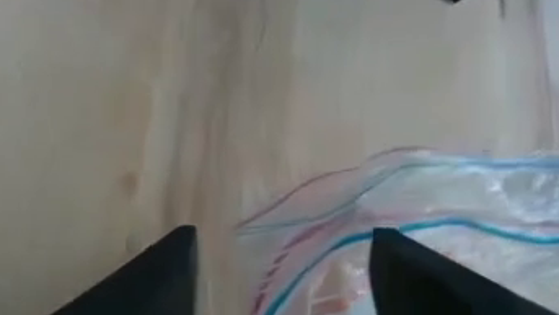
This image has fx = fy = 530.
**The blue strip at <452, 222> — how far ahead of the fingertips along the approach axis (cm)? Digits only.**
7.1

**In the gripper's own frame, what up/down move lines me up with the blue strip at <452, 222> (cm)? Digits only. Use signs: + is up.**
-3.1

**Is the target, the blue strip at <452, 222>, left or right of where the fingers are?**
right

